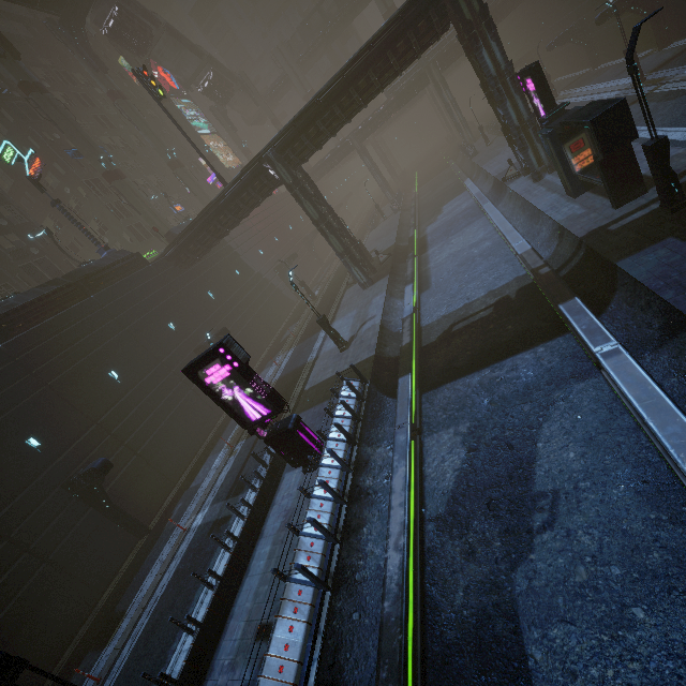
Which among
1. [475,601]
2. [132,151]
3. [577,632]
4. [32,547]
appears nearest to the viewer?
[577,632]

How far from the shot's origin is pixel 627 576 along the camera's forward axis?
251 inches

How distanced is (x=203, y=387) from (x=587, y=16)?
4966cm

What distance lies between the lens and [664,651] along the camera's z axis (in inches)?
215

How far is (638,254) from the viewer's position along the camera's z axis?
11031mm

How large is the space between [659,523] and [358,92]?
23.8m

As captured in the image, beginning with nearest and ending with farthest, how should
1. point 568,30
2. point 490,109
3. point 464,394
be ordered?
point 464,394
point 568,30
point 490,109

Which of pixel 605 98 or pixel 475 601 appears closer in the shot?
pixel 475 601

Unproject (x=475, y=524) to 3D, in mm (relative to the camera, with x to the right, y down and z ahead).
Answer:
(3431, 4709, 8891)

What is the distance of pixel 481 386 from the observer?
496 inches

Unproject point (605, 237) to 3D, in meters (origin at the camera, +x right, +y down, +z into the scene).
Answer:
(9.81, -3.95, 12.84)

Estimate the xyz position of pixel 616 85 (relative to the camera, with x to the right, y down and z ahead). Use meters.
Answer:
(21.53, -20.27, 26.97)

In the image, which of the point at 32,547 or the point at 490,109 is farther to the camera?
the point at 490,109

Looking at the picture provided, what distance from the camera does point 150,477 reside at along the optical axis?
67.4ft

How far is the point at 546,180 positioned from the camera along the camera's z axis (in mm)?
20984

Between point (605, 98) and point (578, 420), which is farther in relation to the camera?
point (605, 98)

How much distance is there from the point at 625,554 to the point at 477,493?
3361 millimetres

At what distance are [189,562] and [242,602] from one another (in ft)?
16.0

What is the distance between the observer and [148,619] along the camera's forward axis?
12750mm

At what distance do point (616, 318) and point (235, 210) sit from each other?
24.3 m

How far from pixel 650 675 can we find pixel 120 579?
20.1 meters

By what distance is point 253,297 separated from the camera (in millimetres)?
36156

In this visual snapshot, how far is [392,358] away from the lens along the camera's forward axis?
1778cm
